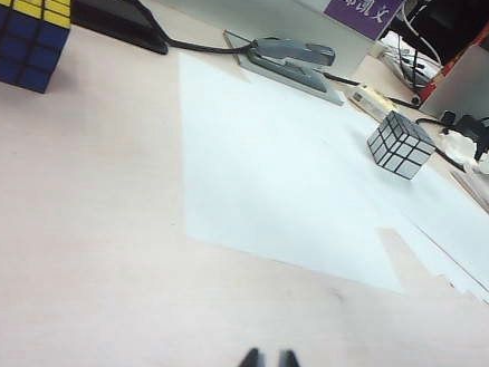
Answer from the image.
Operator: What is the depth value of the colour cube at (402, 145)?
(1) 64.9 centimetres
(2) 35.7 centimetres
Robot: 1
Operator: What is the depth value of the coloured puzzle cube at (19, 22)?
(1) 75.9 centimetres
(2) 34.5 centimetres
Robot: 2
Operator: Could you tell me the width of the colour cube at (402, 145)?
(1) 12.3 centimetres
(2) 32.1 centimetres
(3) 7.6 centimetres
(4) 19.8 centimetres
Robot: 3
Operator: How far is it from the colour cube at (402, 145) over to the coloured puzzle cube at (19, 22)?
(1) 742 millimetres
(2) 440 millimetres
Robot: 2
